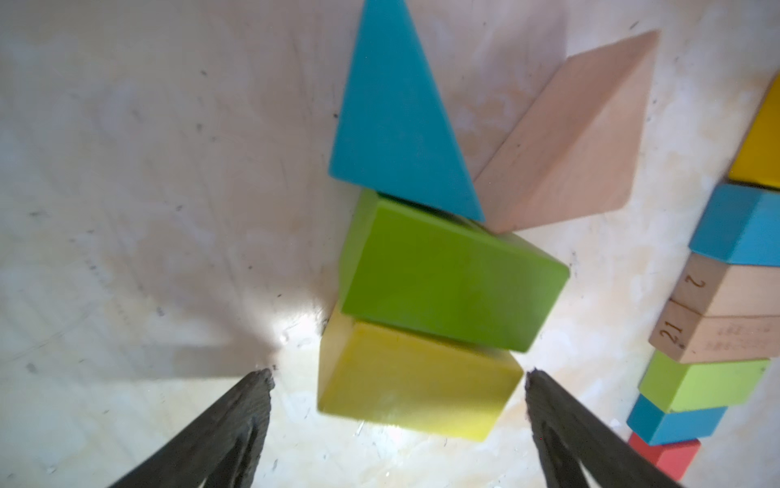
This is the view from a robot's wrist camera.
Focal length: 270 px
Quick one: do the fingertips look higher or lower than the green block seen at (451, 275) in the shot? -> The fingertips are lower in the shot.
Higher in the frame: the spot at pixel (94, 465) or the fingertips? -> In the frame, the fingertips appear higher than the spot at pixel (94, 465).
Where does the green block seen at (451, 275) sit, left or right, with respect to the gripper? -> Hmm, right.
